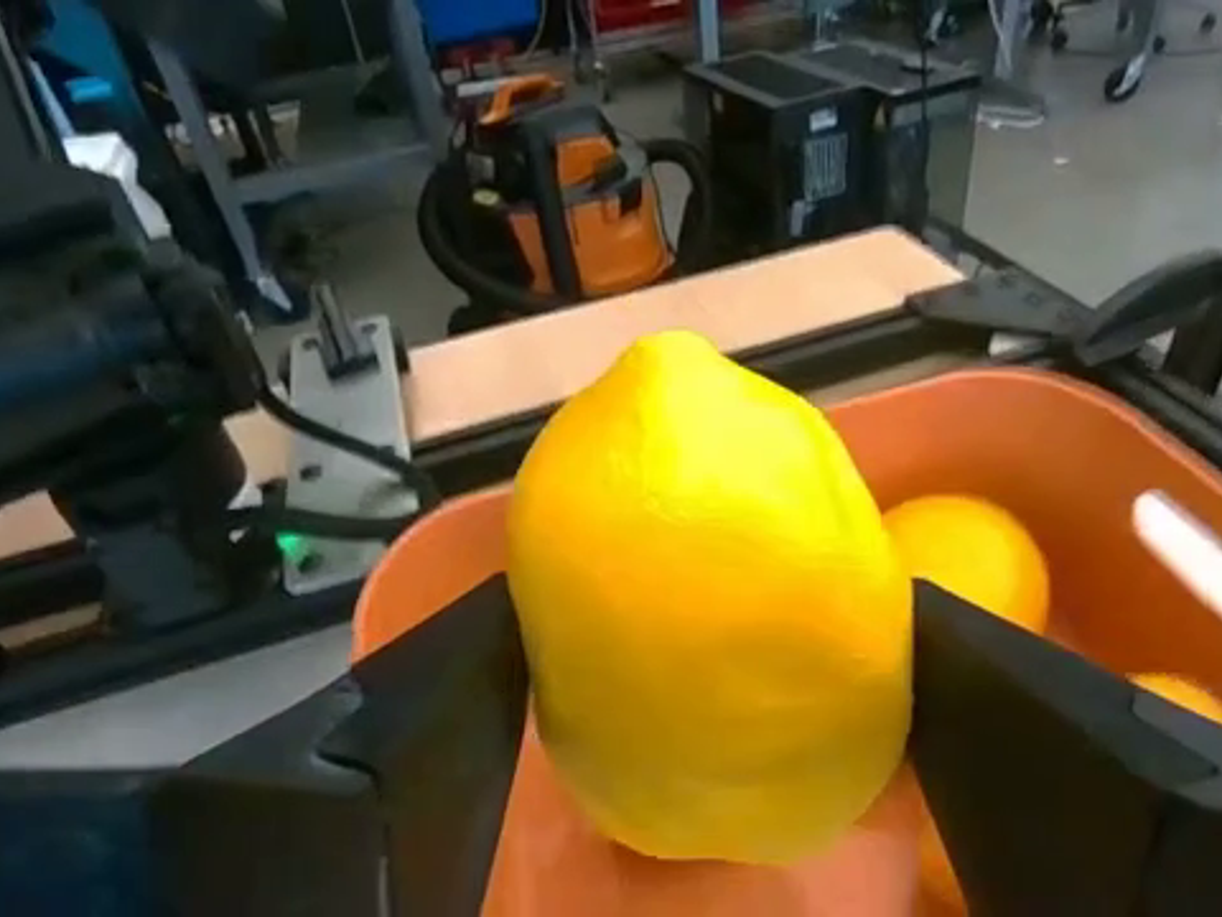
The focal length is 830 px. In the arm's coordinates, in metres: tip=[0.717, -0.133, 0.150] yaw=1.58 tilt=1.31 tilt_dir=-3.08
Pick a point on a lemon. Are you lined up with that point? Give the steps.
Lemon: at (709, 594)
Going straight down, the gripper lands at: (717, 603)
Offset right in the picture ≈ 0.000 m
Offset up in the picture ≈ -0.016 m
Picture right, in the arm's axes = (cos(yaw), sin(yaw)) = (cos(1.58), sin(1.58)) = (-0.009, 1.000)
Picture up, in the arm's axes = (-sin(yaw), cos(yaw)) = (-1.000, -0.009)
Move = offset right × picture right + offset up × picture up = 0.000 × (-0.009, 1.000) + (-0.016) × (-1.000, -0.009) = (0.016, 0.000) m
Target = tip + move = (0.717, -0.133) + (0.016, 0.000) = (0.733, -0.133) m
Distance to move = √(0.016² + 0.000²) = 0.016 m
Lined up (within 0.02 m)? 0.016 < 0.02, so yes
